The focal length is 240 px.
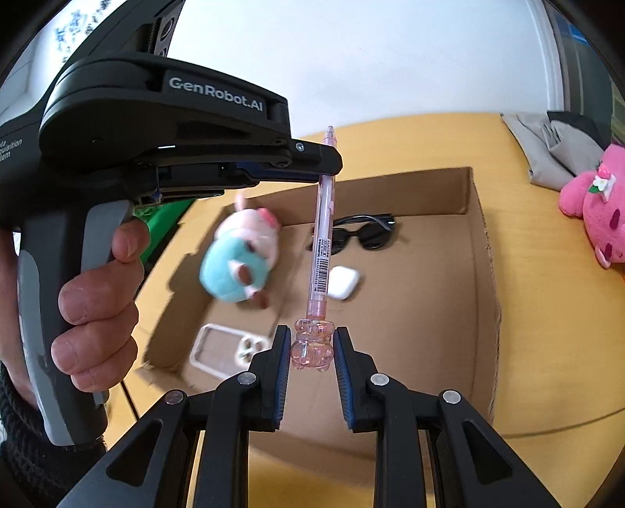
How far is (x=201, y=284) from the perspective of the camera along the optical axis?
0.419 metres

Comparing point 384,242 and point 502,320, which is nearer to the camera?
point 502,320

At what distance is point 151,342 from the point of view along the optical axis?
322mm

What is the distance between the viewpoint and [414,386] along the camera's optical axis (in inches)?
8.48

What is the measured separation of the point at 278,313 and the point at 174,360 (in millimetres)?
216

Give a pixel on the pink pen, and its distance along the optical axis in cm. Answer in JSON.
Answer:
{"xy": [321, 270], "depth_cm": 14.0}

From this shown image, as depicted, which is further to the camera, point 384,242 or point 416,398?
point 384,242

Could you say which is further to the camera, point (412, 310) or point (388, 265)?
point (388, 265)

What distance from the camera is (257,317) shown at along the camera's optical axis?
361mm

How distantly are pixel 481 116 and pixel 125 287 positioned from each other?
0.861 m

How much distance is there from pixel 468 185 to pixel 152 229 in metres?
1.265

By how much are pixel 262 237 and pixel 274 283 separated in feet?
0.260

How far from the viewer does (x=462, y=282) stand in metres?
0.258

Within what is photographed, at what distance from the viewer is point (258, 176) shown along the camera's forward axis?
140 millimetres

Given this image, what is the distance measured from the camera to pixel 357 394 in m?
0.072

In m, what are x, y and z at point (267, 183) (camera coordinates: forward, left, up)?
(0.655, 0.122, 0.245)

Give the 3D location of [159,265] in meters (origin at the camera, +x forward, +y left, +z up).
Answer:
(0.679, 0.492, 0.012)

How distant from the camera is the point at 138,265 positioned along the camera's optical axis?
3.22 inches
